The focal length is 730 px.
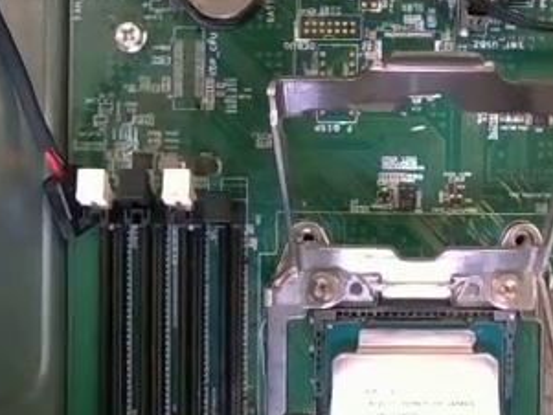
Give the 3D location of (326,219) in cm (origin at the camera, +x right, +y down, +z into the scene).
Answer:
(1.3, 0.3, 18.9)

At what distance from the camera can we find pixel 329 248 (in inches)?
7.30

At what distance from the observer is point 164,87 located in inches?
7.71

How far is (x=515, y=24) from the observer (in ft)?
0.556

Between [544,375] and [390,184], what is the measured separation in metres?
0.063

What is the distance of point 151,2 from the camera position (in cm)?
19.7

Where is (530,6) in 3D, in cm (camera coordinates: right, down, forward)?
(6.6, -5.2, 18.3)

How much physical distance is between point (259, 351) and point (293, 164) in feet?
0.162

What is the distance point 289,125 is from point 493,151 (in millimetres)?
53

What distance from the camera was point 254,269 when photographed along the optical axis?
0.190m

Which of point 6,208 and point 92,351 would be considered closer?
point 6,208

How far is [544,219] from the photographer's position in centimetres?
18.1

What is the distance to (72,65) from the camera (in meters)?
0.199

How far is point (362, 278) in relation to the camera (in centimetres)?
18.1

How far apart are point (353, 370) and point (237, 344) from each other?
31 millimetres

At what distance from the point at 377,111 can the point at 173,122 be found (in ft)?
0.175

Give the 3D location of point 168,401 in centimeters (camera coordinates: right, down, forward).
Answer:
(-2.8, 5.1, 19.2)

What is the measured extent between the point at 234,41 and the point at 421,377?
99 millimetres

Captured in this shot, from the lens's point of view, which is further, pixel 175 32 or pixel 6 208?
pixel 175 32

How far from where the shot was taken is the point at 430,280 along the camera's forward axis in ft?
0.588
